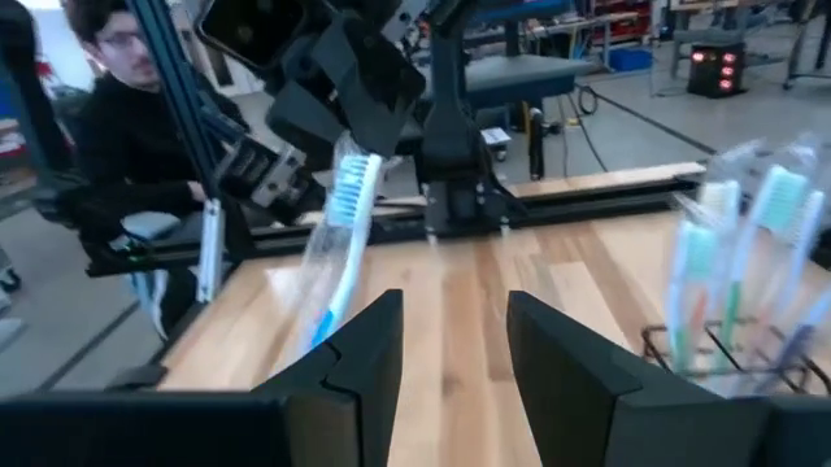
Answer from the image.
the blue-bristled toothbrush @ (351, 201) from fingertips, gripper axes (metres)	0.035 left, then 0.010 up, then 0.061 forward
